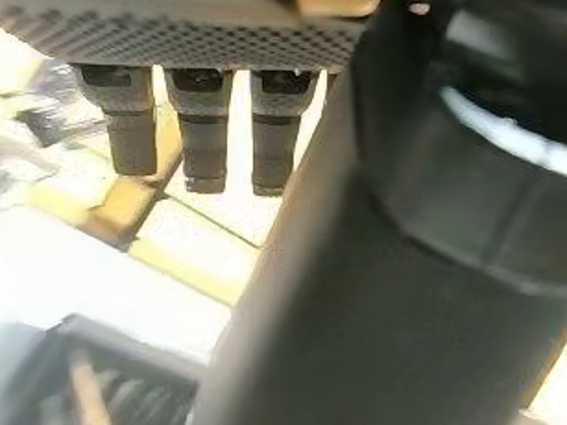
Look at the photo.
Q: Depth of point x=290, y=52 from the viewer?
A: 7.0 cm
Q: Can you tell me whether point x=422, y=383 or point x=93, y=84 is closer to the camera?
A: point x=422, y=383
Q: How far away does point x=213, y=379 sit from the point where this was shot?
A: 7.7 cm
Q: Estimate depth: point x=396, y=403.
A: 6.2 cm
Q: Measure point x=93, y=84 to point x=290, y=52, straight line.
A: 6.0 cm
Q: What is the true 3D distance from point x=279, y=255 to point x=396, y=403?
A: 2.1 cm
